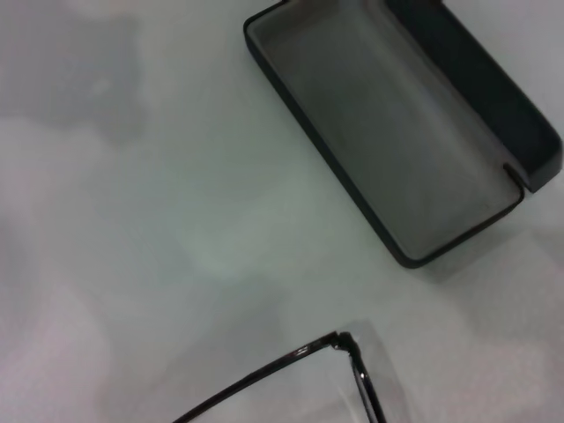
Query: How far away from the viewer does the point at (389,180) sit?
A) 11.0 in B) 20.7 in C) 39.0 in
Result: A)
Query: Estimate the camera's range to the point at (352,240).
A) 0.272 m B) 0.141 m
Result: A)
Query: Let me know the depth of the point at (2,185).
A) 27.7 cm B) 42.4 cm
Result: A)
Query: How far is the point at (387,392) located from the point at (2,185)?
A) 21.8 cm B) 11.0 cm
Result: A)
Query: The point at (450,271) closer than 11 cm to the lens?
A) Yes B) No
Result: B)
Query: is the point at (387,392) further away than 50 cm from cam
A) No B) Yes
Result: A)
